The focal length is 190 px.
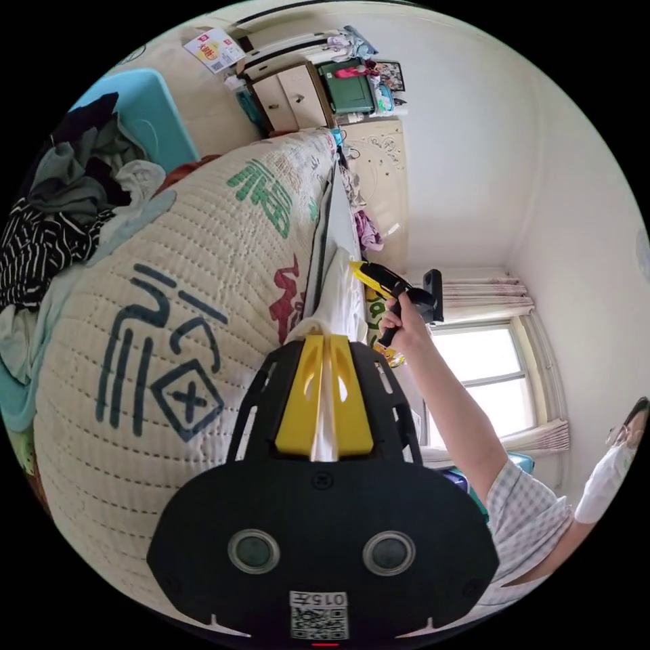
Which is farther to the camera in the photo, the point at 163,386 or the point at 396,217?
the point at 396,217

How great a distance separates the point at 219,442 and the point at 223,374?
1.53 inches

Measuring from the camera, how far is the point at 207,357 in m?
0.090

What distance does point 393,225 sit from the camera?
2.087 metres

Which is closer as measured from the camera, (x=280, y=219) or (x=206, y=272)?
(x=206, y=272)

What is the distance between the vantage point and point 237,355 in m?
0.112

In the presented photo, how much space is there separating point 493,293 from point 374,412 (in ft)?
10.085

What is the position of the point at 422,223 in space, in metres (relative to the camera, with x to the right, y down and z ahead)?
(1.232, -1.383, 2.037)

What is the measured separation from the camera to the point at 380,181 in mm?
1581

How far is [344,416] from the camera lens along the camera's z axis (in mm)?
72

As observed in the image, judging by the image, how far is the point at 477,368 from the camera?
2035 mm

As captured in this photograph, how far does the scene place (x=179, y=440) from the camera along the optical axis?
6.3 cm

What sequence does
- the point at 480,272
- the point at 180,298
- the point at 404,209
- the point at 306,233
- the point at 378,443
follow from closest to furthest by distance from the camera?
the point at 378,443 < the point at 180,298 < the point at 306,233 < the point at 404,209 < the point at 480,272

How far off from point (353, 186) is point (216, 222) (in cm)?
159.0

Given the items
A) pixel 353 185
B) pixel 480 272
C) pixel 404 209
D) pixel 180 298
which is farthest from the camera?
pixel 480 272

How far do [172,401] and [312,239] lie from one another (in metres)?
0.332

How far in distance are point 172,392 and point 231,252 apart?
0.100 m

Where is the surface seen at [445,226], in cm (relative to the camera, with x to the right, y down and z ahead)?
(156.7, -137.5, 198.0)

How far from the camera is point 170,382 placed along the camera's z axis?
68 mm

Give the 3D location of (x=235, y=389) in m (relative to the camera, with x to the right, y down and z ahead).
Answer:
(-0.056, 0.036, 0.105)

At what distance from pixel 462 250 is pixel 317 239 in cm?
291.7

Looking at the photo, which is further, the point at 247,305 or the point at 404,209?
the point at 404,209

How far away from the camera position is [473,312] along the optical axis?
6.727 feet
